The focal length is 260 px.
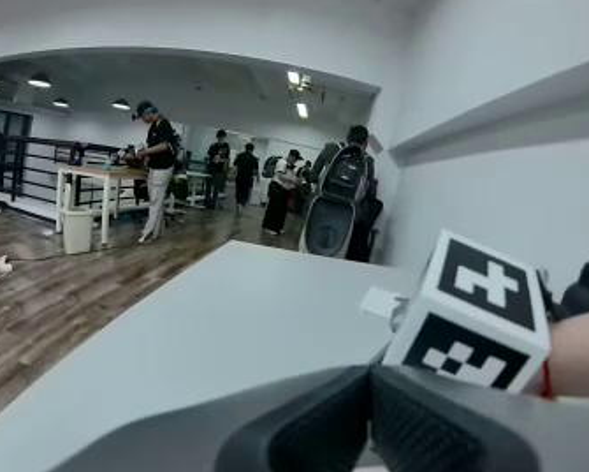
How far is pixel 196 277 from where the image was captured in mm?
572

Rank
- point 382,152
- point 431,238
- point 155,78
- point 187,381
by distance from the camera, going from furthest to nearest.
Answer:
point 155,78 → point 382,152 → point 431,238 → point 187,381

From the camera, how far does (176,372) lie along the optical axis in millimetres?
301

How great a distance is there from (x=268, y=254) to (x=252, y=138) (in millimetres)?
4189

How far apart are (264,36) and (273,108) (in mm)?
2134

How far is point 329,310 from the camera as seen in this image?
1.708ft

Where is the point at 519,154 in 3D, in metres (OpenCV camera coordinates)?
(0.848, -0.326, 0.760)

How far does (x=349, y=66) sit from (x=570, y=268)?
8.181 ft

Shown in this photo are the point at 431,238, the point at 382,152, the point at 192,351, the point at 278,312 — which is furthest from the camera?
the point at 382,152

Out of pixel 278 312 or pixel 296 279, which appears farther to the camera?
pixel 296 279

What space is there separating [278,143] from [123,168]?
2.53m

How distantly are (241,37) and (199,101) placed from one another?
239.2 centimetres

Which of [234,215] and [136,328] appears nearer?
[136,328]

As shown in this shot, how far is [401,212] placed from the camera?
2045mm

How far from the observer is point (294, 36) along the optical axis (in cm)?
220.3

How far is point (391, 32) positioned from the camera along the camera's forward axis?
85.62 inches

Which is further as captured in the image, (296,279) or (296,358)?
(296,279)

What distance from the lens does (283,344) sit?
15.56 inches

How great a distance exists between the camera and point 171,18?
2.19 meters

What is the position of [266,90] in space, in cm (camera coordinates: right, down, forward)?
(-55.0, -242.9, 423.4)

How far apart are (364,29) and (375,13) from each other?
0.24 m

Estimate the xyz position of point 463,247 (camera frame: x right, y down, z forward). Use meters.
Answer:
(0.081, 0.006, 0.111)

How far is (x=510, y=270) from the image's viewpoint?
10.1cm
